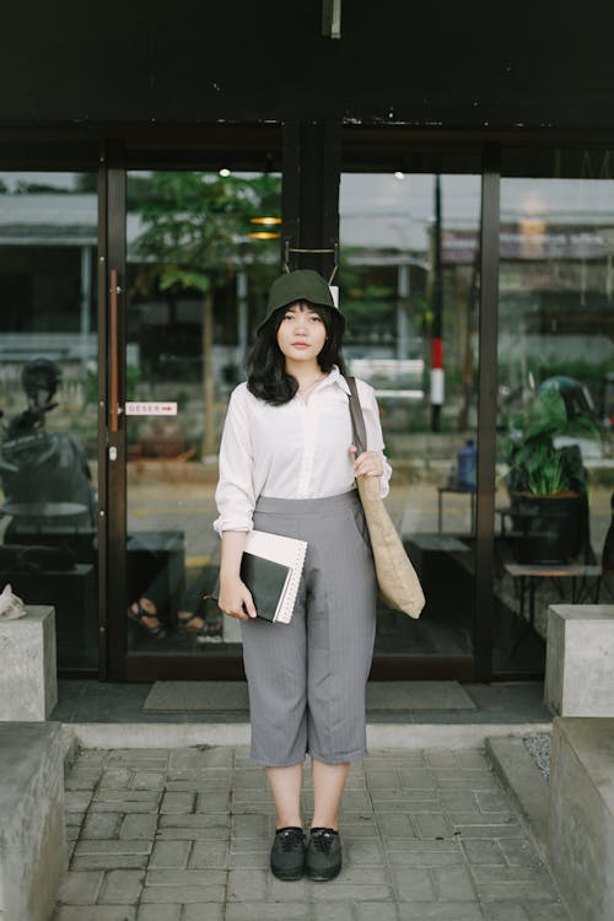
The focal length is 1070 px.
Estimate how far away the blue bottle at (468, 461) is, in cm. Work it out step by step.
Edges: (466, 439), (466, 491)
True size ≈ 33.4 cm
Size in the image = 491 - 439 = 52 px
Depth = focal length × true size / size in the image = 1070 × 33.4 / 52 = 687.3 cm
